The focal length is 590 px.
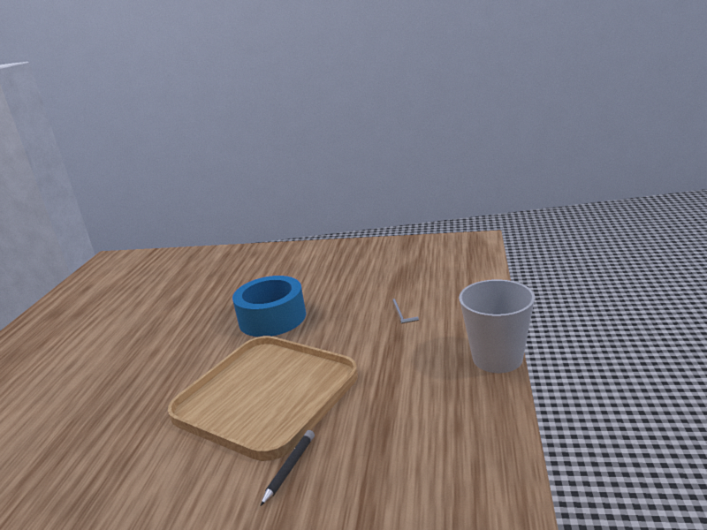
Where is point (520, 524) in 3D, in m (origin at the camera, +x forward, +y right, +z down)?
(0.525, 0.149, 0.232)

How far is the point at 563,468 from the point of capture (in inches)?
66.61

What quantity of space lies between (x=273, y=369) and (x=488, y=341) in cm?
28.4

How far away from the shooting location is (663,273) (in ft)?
8.599

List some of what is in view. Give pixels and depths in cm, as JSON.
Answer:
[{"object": "pen", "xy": [287, 466], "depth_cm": 61.0}, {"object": "tray", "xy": [263, 397], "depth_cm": 73.2}, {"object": "cup", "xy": [497, 331], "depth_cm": 68.6}]

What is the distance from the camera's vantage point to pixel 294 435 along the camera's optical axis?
2.116 feet

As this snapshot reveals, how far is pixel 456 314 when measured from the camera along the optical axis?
0.859 m

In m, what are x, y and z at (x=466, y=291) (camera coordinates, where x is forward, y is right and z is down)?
(0.737, 0.141, 0.034)

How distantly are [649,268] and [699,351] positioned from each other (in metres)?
0.652

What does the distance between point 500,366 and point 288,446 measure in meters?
0.272

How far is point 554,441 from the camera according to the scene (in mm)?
1792

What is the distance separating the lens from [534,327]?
2.361m

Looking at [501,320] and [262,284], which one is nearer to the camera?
[501,320]

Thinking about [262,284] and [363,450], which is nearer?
[363,450]

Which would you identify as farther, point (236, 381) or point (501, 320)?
point (236, 381)

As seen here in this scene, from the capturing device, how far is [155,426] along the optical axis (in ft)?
2.331

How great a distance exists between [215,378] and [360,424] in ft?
0.733

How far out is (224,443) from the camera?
0.659 meters
